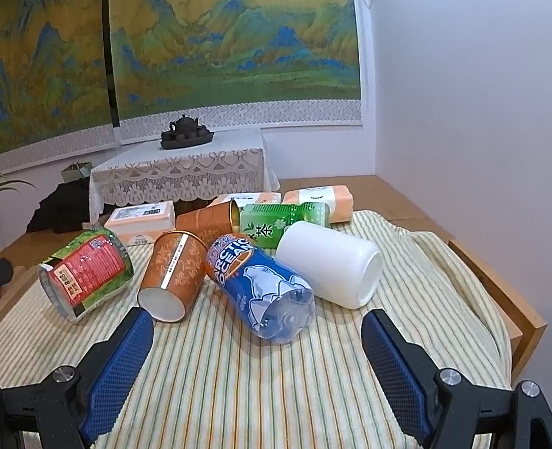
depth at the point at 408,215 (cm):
134
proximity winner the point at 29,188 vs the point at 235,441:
point at 235,441
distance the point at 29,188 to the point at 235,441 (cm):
238
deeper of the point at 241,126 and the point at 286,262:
point at 241,126
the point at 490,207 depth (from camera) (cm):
86
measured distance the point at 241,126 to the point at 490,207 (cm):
140
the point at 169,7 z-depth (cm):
141
